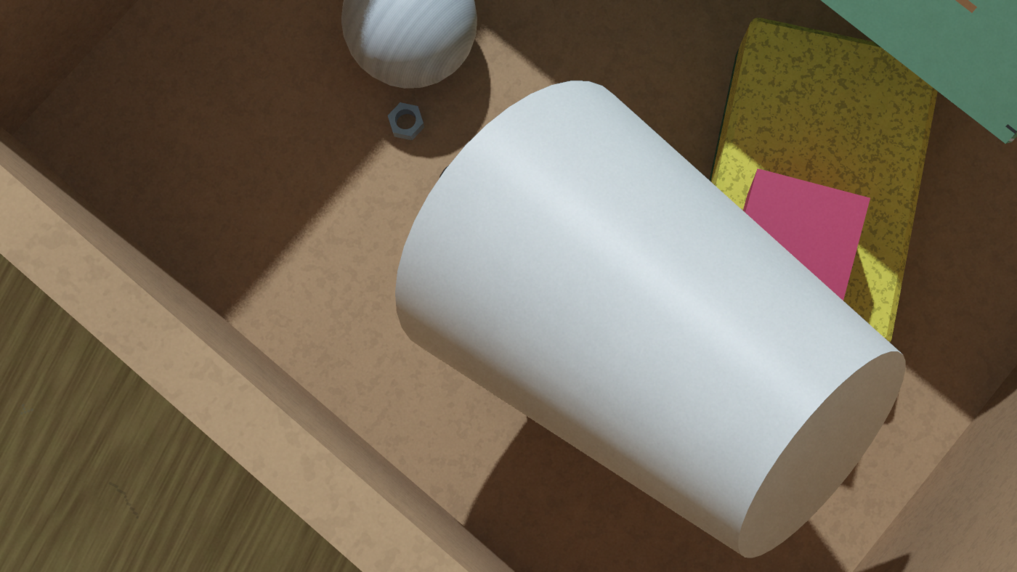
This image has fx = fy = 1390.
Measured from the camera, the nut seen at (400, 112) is 42.1 cm away.
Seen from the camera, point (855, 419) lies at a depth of 30.6 cm.
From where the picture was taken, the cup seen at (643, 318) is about 29.5 cm away.
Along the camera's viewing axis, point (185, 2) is 43.1 cm out.
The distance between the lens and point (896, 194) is 38.8 cm.
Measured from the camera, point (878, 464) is 40.5 cm away.
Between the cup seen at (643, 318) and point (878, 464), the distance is 14.3 cm.
